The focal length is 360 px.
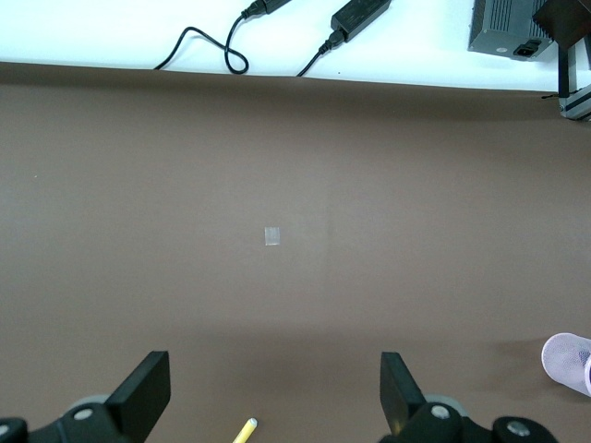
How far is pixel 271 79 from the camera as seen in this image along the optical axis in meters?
0.63

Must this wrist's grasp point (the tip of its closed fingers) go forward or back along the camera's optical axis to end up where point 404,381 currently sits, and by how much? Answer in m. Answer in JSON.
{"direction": "back", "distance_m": 0.042}

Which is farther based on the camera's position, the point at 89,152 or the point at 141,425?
the point at 89,152

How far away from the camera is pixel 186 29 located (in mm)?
631

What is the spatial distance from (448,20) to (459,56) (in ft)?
0.23

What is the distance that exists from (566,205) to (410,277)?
297 millimetres

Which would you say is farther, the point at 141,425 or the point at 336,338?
the point at 336,338

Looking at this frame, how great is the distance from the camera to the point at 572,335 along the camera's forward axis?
576 mm

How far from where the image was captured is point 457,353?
58.1 cm

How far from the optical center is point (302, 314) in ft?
1.93

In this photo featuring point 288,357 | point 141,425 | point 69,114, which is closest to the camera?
point 141,425

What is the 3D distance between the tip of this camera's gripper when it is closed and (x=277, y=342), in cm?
43.9

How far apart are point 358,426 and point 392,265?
0.27 m

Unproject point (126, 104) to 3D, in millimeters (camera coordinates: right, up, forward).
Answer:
(-302, 212, 623)

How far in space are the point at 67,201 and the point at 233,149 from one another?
0.30 metres

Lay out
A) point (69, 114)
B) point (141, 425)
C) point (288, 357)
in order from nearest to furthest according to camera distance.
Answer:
1. point (141, 425)
2. point (288, 357)
3. point (69, 114)

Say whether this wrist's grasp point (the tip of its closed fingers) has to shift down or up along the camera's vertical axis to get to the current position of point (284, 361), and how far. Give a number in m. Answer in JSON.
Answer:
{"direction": "down", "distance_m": 0.158}

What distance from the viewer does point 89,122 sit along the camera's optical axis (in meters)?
0.62

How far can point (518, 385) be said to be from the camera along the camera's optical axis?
0.58 m

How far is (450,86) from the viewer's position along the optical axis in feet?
2.08

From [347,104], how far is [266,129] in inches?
5.83

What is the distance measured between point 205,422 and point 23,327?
339 mm

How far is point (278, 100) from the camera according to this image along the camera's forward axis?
0.62m

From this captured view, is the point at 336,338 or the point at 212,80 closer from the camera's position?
the point at 336,338

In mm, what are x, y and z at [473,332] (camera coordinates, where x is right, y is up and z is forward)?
(287, -176, 584)

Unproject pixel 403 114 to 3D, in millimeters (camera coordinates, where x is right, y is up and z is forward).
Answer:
(182, 193, 621)

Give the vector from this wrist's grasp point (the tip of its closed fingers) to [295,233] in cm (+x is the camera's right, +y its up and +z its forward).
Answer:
(0.5, 5.0, 43.6)
